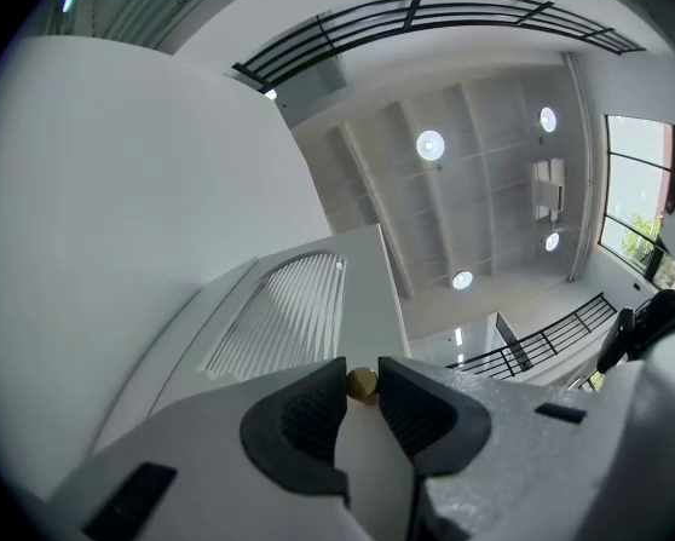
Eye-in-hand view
Estimate depth: the small brass knob at (362, 383).
Answer: I'd estimate 0.10 metres.
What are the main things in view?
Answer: Gripper, brass knob, white louvered panel, ceiling lights, black railings, window
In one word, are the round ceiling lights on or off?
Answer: On
Which is the far one, the point at (445, 134) or the point at (478, 226)?
Answer: The point at (478, 226) is further away.
what is distance between the small brass knob at (362, 383) and the point at (445, 134)
Answer: About 4.82 metres.
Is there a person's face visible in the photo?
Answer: No, none visible
Depth-wise, how much farther is the point at (312, 150) than the point at (384, 118)?
Answer: Approximately 0.66 metres.
